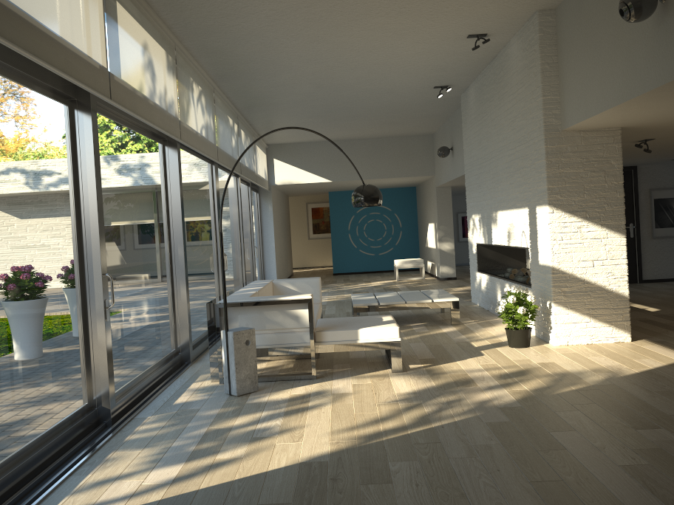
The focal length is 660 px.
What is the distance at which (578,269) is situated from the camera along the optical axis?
6.01 metres

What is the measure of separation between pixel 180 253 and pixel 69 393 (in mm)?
2306

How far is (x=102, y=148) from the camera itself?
14.6 ft

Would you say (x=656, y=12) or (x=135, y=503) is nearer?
(x=135, y=503)

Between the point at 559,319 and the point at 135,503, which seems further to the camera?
the point at 559,319

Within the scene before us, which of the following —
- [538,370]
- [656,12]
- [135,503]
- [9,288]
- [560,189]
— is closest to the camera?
[135,503]

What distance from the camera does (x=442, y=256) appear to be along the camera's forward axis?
13.7 meters

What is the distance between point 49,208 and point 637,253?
982 centimetres

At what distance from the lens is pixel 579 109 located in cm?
551

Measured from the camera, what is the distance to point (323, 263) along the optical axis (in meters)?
21.0

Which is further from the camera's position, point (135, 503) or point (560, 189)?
point (560, 189)

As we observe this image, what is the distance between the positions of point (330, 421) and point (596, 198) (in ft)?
11.3

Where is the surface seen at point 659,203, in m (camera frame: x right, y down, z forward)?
(5.34, -0.82, 10.97)

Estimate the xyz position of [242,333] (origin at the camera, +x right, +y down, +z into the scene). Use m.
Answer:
(-0.69, 0.59, 4.81)

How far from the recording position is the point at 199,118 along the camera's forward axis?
7.00 metres

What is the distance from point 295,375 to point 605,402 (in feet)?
7.45

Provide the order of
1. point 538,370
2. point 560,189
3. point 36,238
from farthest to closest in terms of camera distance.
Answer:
point 560,189
point 538,370
point 36,238

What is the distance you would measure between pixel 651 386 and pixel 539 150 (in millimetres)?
2486

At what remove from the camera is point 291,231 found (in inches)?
827

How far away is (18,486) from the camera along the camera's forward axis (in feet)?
10.4

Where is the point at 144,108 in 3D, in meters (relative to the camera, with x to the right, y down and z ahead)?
(-1.47, -1.10, 4.94)

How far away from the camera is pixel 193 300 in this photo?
652 centimetres

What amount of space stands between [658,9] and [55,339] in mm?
4162
